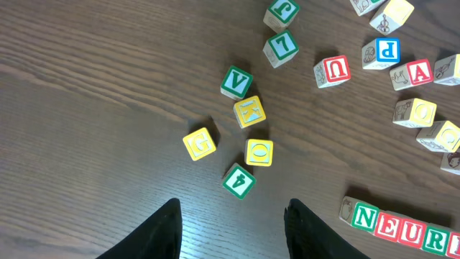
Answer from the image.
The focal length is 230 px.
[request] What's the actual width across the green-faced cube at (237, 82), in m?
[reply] 0.030 m
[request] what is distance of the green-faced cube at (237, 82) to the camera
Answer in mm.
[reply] 275 mm
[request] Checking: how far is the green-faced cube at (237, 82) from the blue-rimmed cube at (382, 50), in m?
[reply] 0.184 m
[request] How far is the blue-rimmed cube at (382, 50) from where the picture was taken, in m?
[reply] 0.284 m
